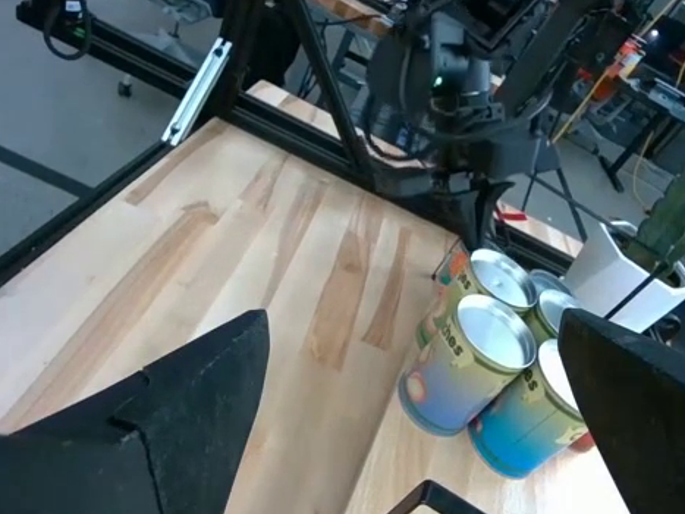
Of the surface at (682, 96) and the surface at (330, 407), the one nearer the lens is the surface at (330, 407).
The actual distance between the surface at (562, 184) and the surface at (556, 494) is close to 3.32 m.
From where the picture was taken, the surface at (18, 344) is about 0.35 m away.
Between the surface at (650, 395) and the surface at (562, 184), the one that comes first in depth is the surface at (650, 395).
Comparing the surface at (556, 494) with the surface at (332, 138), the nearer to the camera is the surface at (556, 494).
